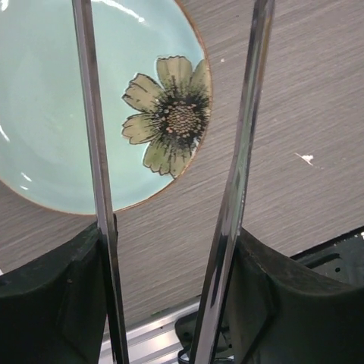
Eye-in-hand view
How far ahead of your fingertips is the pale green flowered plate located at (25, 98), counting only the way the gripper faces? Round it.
14 cm.
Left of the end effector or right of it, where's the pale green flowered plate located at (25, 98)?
Left.
